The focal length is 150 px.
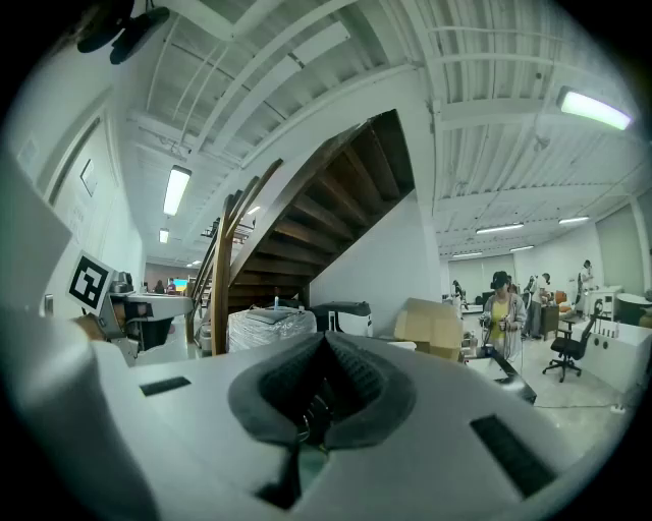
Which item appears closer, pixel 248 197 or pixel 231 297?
pixel 248 197

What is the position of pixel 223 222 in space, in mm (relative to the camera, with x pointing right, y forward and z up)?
(-1120, 1493, 400)

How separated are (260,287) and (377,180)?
6.424 feet

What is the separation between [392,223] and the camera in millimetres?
1864

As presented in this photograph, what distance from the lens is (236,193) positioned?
5.050ft

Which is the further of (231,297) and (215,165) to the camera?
(231,297)

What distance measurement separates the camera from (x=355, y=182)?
1310mm

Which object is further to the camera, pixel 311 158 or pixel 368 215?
pixel 368 215

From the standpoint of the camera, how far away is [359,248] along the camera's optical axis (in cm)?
205.4

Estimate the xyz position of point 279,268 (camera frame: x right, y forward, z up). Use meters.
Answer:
(-0.548, 1.805, -0.117)

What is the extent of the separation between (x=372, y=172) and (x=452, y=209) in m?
1.778

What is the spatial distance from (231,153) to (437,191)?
2.326m

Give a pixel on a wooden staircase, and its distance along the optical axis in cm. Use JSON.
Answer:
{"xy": [335, 203], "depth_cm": 140.9}

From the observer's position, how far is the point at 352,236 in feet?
6.615

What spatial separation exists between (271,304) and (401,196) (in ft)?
7.123

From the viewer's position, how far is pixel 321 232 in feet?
5.857

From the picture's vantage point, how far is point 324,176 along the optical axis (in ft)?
3.647

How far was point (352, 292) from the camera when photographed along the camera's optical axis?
6.730ft
